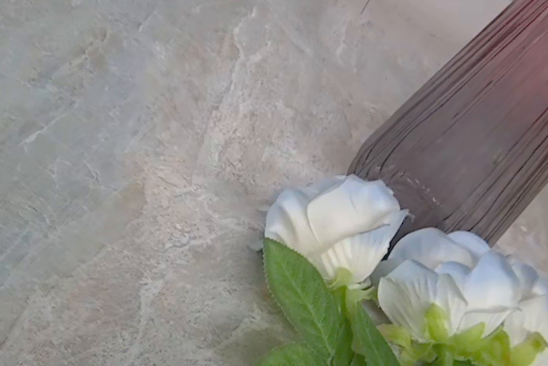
- Please work out how wide the bloom at (333, 220) is.
- 0.056 metres.
- At what distance from the camera does the bloom at (333, 220) appear?
- 0.261 metres.
